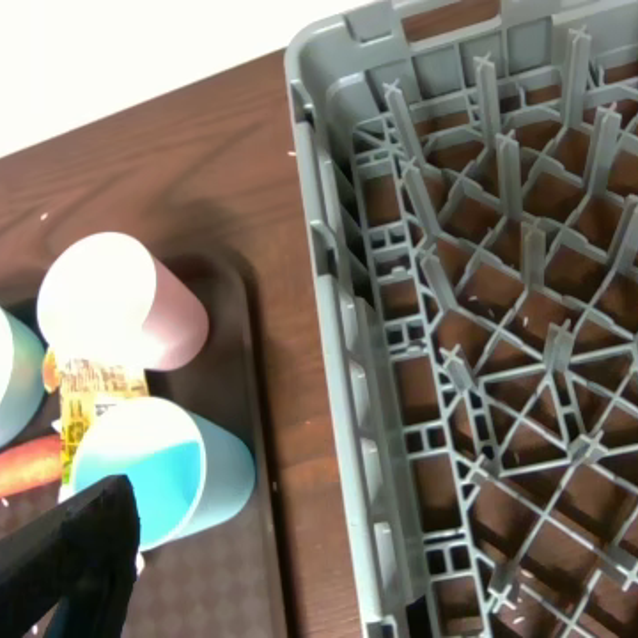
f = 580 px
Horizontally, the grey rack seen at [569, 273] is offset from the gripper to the right.
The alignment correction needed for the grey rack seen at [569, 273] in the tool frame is 0.101 m right and 0.053 m down.
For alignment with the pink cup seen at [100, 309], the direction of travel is left.
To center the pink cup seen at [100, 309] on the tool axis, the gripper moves 0.194 m left and 0.076 m down.
